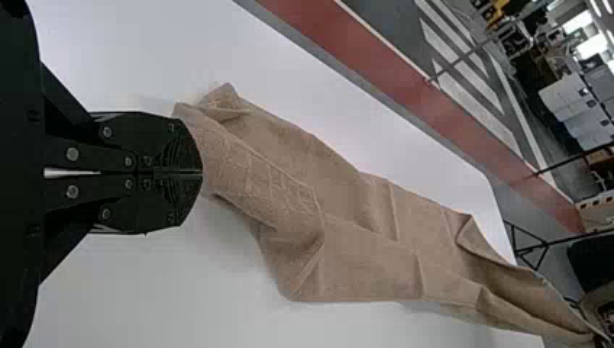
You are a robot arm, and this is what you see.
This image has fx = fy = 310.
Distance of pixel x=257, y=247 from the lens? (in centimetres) 34.9 cm, roughly.
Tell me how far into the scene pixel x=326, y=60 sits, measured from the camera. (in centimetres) Roughly 229.9 cm.
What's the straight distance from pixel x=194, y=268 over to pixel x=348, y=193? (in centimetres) Looks like 25.8 cm.
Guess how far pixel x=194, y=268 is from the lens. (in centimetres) It's 29.9 cm away.
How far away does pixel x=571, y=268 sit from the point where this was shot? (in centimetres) Roughly 381.8 cm from the viewpoint.
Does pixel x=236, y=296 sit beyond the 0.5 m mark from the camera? no
